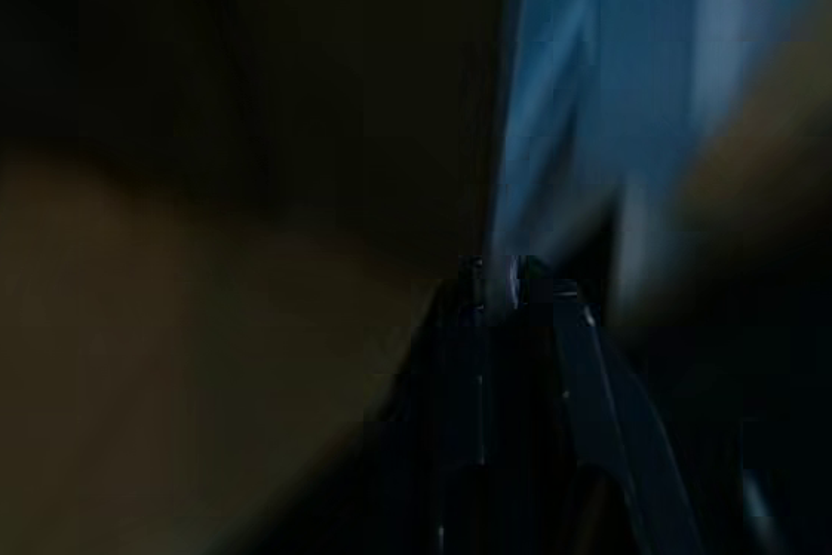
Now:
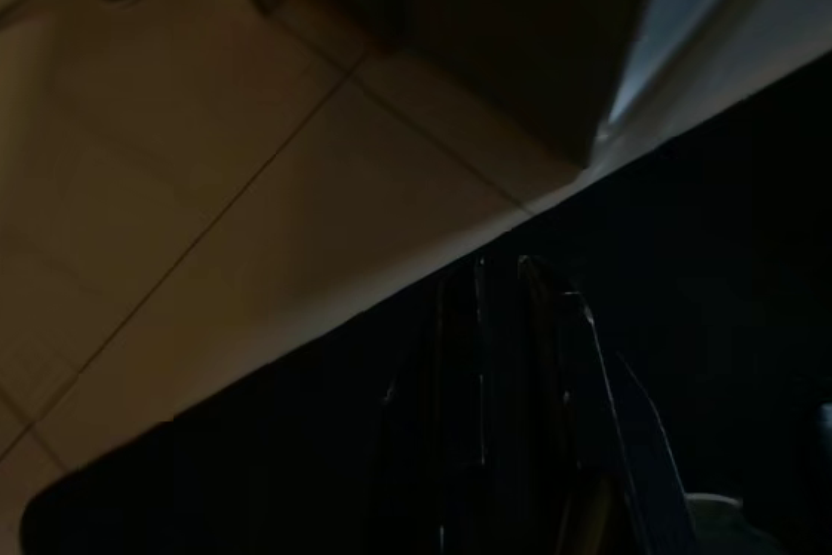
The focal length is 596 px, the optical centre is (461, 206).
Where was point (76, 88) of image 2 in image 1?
out of view
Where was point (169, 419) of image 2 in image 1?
out of view
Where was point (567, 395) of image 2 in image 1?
on the gripper
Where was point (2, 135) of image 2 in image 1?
out of view
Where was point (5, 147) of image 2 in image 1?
out of view
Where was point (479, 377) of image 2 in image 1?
on the gripper
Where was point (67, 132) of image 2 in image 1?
out of view
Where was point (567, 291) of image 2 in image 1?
on the gripper
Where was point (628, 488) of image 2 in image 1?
on the gripper
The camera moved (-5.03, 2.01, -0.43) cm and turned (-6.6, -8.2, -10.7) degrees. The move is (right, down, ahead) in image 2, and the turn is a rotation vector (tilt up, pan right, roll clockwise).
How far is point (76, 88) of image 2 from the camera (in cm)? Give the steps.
Match in image 1: out of view, so can't triangulate
Estimated depth ≈ 88.1 cm
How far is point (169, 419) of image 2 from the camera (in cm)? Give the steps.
Match in image 1: out of view, so can't triangulate
Estimated depth ≈ 76.6 cm
